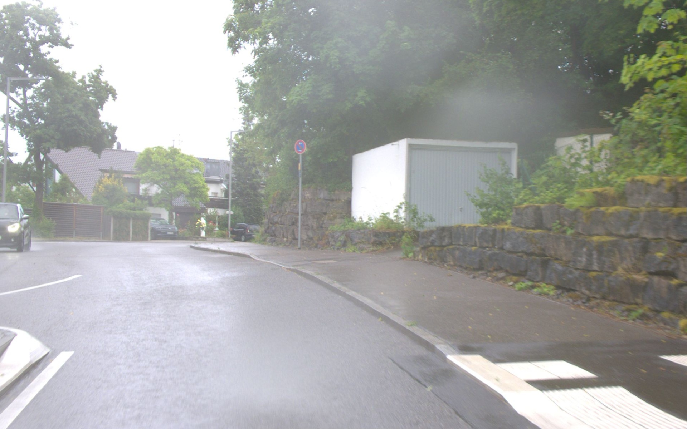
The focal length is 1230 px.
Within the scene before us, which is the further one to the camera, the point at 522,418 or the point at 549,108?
the point at 549,108

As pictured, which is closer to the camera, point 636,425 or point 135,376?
point 636,425

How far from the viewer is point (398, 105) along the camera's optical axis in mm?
38572

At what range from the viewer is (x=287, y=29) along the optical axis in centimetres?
3729

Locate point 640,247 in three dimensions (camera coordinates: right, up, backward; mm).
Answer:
(3375, -418, -13815)

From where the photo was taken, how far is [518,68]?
35871 mm

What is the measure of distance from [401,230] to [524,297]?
14.3m

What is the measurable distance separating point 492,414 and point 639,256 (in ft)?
20.4

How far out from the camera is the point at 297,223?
135 ft

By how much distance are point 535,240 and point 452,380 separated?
858 centimetres

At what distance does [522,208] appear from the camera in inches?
815

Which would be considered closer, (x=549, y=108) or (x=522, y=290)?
(x=522, y=290)

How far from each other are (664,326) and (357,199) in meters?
24.9

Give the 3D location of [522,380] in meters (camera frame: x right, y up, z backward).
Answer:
(1.34, -1.25, -9.04)

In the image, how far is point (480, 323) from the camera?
1250 centimetres

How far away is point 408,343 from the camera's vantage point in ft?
39.0

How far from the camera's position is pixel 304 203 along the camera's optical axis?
40363 mm

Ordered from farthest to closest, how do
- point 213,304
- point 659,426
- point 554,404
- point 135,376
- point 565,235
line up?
point 565,235 → point 213,304 → point 135,376 → point 554,404 → point 659,426

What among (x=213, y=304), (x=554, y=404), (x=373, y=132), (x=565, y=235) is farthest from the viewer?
(x=373, y=132)

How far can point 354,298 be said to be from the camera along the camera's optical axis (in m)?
16.4

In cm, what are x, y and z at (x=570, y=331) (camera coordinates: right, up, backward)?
(218, -115, -1166)

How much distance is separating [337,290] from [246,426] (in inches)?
383

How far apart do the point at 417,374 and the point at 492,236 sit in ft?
33.9
